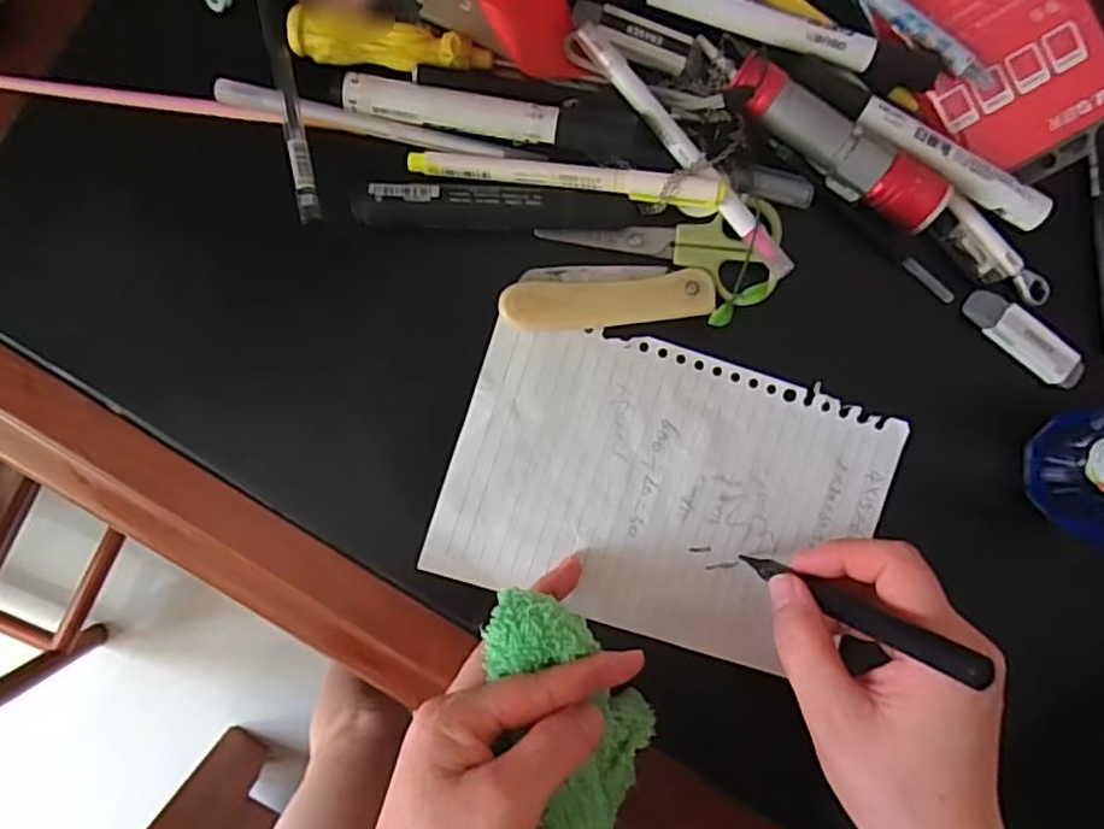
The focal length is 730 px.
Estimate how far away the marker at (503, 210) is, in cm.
33.5
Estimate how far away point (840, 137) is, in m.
0.32
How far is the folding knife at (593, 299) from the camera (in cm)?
34.5
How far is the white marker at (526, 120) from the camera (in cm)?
33.0
